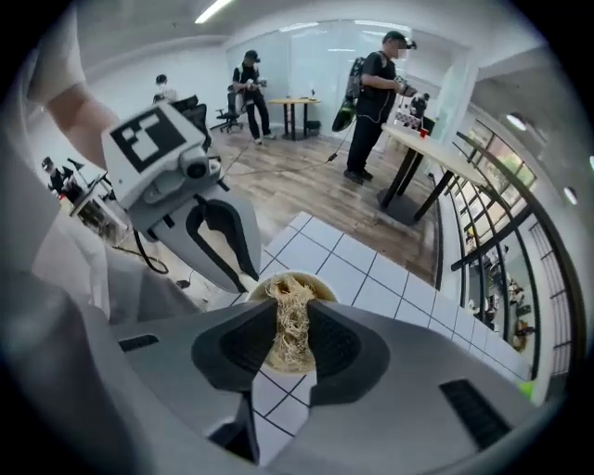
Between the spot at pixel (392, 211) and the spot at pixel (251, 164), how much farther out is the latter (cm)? 59 cm.
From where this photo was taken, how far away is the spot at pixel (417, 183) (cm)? 168 cm.
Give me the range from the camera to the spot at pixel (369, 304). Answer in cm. 18 cm.
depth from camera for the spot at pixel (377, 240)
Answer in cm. 113 cm.
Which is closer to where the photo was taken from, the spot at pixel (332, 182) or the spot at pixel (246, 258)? The spot at pixel (246, 258).
